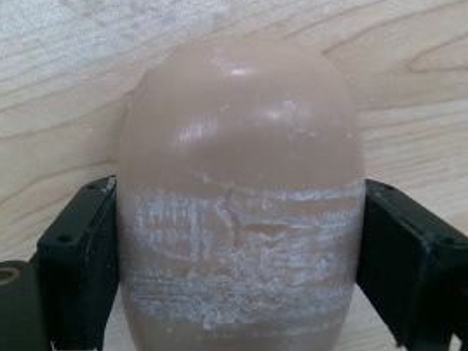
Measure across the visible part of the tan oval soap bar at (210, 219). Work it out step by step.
Physical size ≈ 5.0 cm
Edge pixels: (117, 219), (362, 219)
Apparent size = 362 - 117 = 245 px
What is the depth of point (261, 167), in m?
0.07
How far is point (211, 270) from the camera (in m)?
0.07
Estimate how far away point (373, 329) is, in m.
0.12
